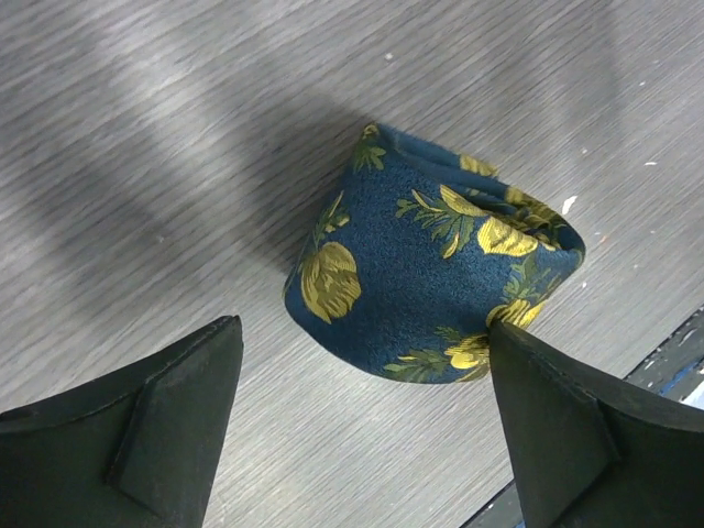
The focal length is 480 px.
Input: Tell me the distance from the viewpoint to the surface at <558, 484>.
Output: approximately 9.2 cm
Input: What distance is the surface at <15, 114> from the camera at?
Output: approximately 12.2 cm
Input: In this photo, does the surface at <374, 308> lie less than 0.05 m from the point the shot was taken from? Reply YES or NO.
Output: NO
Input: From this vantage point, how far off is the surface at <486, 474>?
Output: approximately 31.4 cm
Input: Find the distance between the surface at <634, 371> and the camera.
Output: approximately 36.1 cm
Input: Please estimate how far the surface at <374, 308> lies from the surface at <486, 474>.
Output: approximately 24.0 cm
